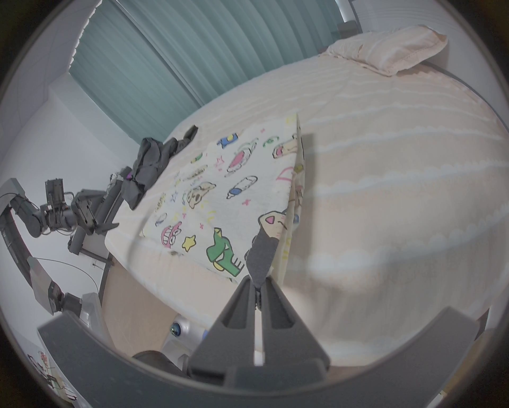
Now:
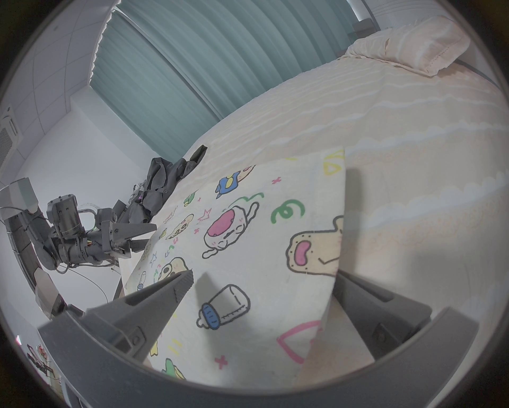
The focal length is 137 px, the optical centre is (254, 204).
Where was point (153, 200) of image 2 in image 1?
[148, 174]
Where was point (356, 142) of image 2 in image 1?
[320, 116]
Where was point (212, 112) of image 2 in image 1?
[193, 98]
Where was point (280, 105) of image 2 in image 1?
[267, 94]
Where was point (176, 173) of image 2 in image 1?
[169, 149]
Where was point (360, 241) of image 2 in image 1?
[320, 154]
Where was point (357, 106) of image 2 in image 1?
[324, 96]
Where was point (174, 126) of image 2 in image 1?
[153, 111]
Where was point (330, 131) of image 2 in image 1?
[304, 111]
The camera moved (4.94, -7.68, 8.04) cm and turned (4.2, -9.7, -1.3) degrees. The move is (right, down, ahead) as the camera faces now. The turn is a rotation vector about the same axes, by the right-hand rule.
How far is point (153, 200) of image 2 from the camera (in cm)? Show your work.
In image 1: (148, 174)
Lens distortion: too large to triangulate
Depth: about 46.4 cm
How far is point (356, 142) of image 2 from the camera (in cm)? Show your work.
In image 1: (320, 116)
Lens distortion: too large to triangulate
Depth: about 11.8 cm
